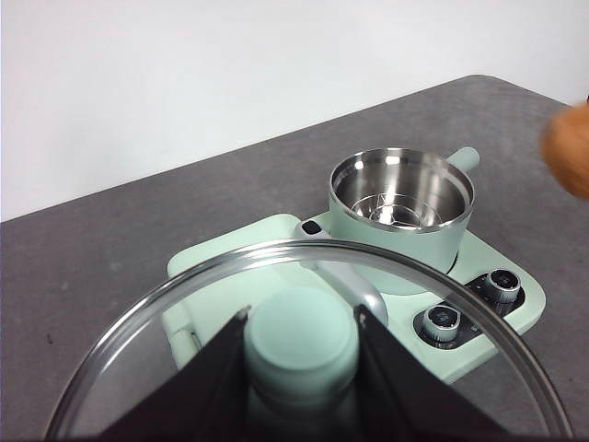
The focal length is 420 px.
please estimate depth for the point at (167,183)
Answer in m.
0.732
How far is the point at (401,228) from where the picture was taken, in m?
0.406
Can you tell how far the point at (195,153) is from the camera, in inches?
30.6
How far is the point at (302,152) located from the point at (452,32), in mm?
481
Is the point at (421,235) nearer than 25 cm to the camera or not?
No
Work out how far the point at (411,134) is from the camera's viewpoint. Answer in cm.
84.0
